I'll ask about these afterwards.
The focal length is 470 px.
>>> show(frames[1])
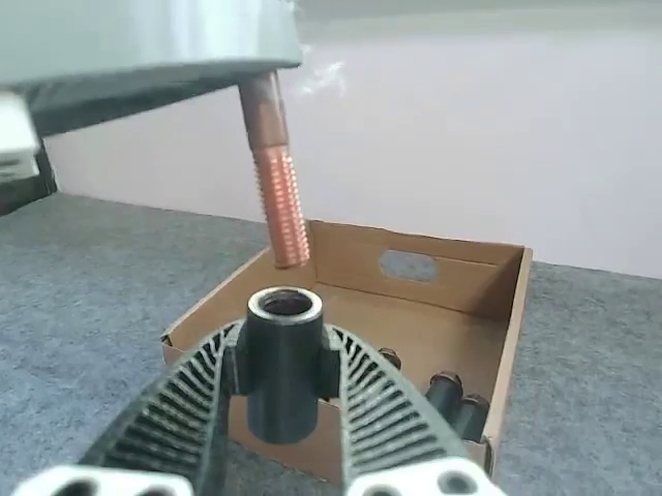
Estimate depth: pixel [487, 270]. 0.364 meters
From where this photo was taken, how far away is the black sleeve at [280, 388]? 0.113 meters
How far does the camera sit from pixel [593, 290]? 0.423 meters
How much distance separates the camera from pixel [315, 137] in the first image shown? 0.495 meters
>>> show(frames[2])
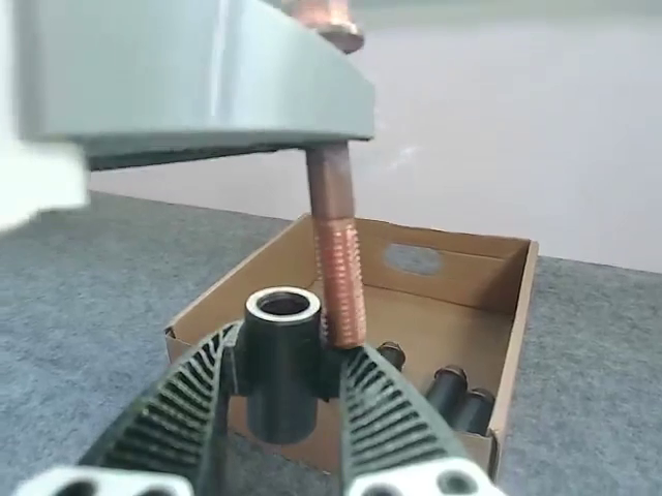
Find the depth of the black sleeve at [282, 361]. 0.109 meters
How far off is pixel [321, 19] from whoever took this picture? 0.084 meters
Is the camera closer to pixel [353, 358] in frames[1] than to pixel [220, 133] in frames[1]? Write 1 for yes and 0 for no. 1
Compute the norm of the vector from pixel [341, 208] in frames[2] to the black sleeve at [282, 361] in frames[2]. 0.040 meters
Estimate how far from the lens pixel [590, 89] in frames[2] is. 0.366 meters
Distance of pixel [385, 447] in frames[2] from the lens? 0.083 meters
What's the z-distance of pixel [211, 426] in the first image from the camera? 0.087 meters
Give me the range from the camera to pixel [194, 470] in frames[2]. 0.078 meters
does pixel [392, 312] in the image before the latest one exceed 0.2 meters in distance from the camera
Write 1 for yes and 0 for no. 1
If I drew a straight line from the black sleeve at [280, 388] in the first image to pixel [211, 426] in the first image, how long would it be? 0.028 meters
